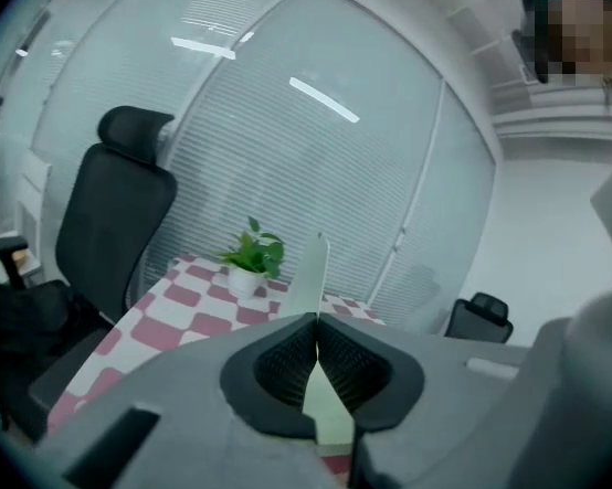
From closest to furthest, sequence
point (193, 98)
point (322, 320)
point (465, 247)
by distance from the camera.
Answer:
point (322, 320) → point (193, 98) → point (465, 247)

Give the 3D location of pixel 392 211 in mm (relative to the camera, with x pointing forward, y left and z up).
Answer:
(774, -442, 167)

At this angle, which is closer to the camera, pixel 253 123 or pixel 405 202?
pixel 253 123

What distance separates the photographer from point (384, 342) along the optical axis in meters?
0.066

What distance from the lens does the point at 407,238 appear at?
0.838 meters

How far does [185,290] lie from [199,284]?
5.8 cm

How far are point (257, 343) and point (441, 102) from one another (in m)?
1.506

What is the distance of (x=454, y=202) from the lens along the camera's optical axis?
91.2cm

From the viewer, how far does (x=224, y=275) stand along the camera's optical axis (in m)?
0.539

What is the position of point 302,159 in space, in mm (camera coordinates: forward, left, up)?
(601, 18, 332)

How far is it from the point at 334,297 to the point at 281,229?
39.2 centimetres

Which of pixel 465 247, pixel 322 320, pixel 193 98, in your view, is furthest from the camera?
pixel 465 247

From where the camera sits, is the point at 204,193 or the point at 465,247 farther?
the point at 465,247

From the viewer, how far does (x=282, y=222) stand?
65.1 centimetres

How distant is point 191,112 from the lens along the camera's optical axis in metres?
0.439

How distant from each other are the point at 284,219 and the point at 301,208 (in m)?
0.080

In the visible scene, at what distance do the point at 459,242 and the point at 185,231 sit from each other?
5.711 feet

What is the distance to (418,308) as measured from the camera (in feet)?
3.449

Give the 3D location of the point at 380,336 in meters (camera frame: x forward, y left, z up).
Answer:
(0.073, -0.036, -0.046)

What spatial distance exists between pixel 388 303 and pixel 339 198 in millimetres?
706

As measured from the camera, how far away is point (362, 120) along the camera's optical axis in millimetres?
611

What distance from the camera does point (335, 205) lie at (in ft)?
2.256

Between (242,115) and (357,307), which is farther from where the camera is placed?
(357,307)
